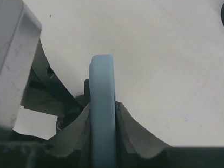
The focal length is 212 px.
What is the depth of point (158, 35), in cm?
41.2
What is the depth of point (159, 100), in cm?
38.4
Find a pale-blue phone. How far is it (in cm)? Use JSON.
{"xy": [102, 112], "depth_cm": 10.8}
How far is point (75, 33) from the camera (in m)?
0.40
